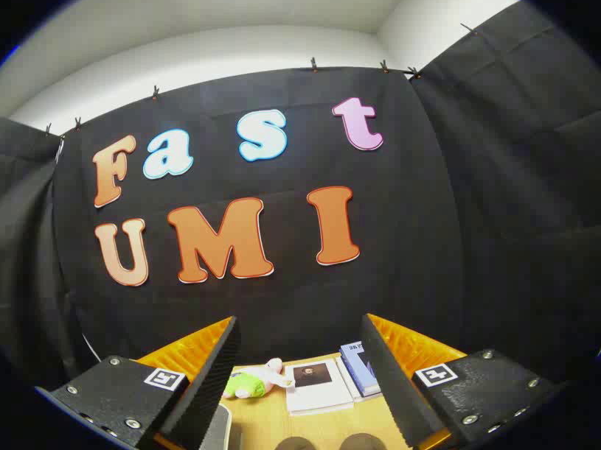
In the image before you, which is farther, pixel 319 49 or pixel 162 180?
pixel 319 49

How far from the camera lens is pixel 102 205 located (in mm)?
798

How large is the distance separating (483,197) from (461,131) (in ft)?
1.174

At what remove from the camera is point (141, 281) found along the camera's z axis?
2.606 feet

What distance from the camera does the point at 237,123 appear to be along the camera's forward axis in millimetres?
879

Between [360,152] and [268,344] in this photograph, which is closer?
[268,344]

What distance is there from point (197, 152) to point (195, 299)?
0.648 m

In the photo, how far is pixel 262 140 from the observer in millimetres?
883

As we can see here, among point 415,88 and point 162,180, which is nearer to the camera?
point 162,180

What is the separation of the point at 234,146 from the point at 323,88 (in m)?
0.510

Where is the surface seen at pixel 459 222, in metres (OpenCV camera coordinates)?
(0.702, -0.010, 0.905)

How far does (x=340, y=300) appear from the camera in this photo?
848 mm

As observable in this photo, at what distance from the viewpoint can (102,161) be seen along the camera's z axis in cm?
81.1

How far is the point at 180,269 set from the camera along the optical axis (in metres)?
0.811

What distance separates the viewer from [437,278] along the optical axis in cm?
87.7

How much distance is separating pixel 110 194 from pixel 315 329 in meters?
1.065

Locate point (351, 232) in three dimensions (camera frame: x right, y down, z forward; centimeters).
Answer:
(18.6, 3.1, 87.1)
